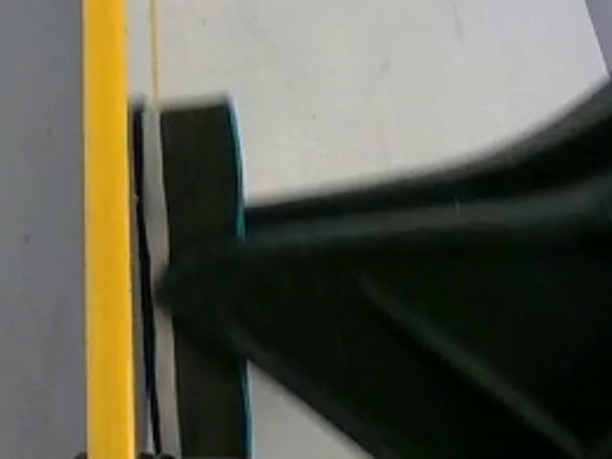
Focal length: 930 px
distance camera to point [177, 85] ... 37.7 centimeters.
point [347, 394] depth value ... 17.4 centimeters.
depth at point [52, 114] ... 32.2 centimeters.
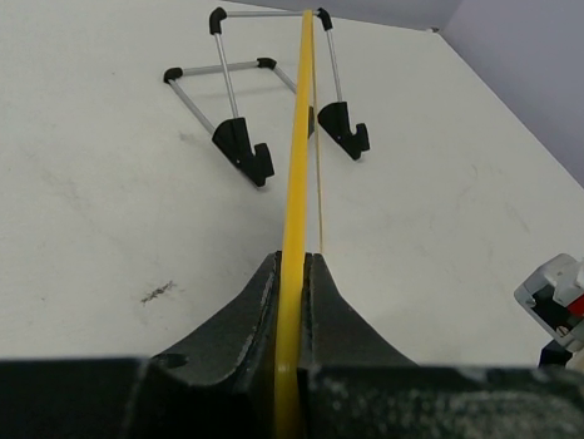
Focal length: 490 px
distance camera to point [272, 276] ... 12.1 centimeters.
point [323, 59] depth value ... 67.5 centimeters.
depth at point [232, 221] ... 42.6 centimeters.
